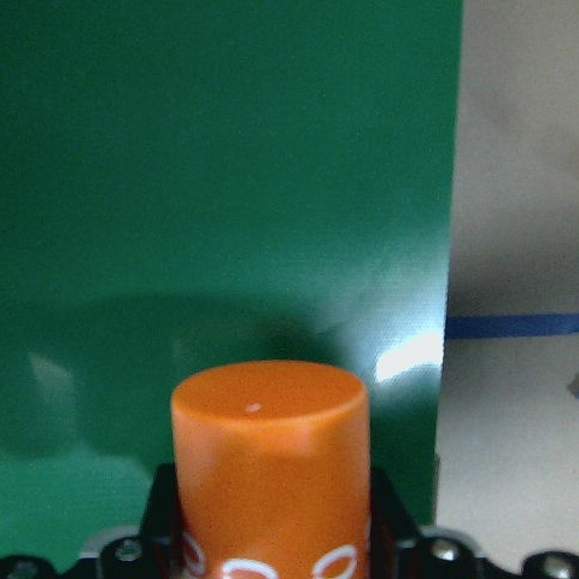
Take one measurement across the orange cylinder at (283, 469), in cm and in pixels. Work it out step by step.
Actual size ≈ 4.4 cm
Edges: (176, 469), (368, 469)
Size in the image = 368 − 176 = 192 px
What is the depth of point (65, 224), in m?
0.154
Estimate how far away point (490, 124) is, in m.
0.235
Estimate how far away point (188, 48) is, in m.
0.150
